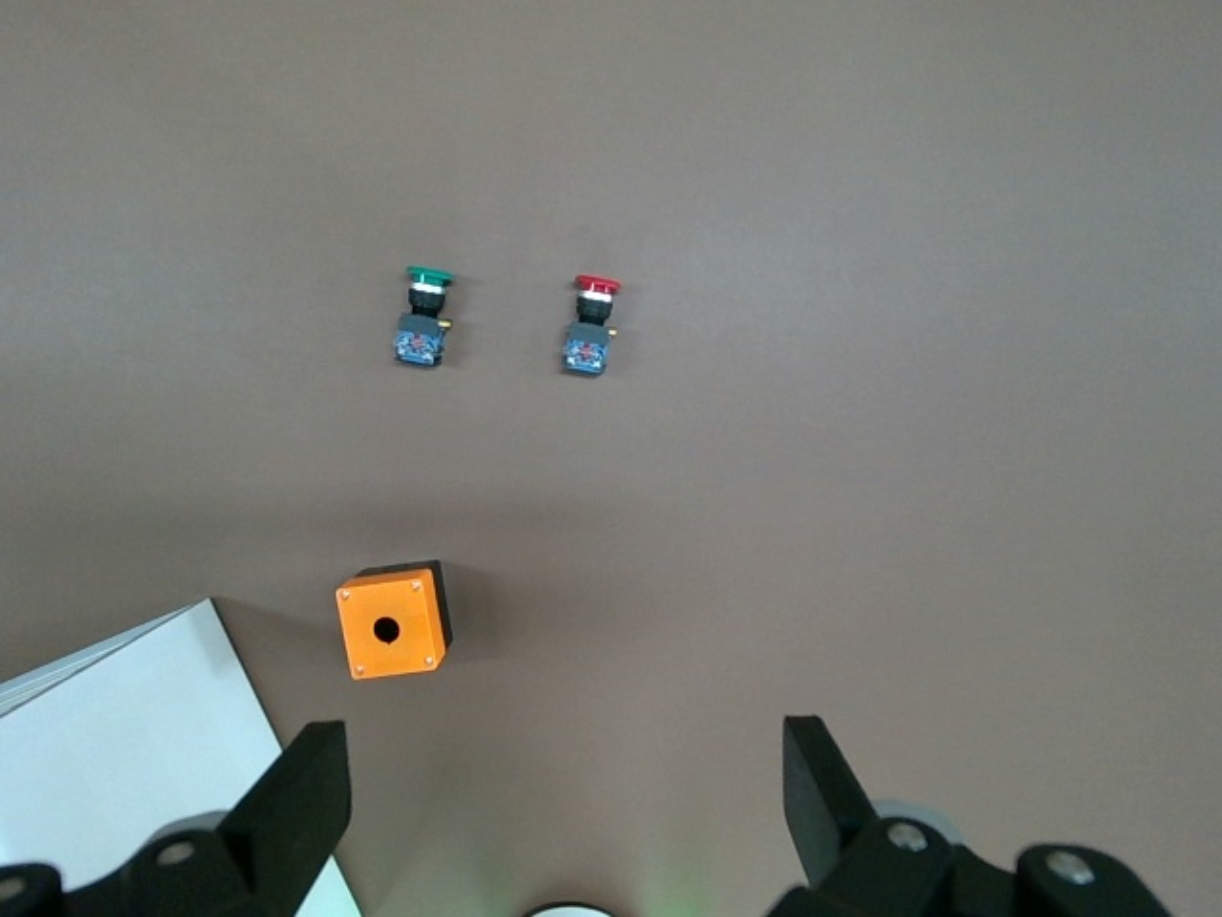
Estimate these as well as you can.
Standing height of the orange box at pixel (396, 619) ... 2.5 inches
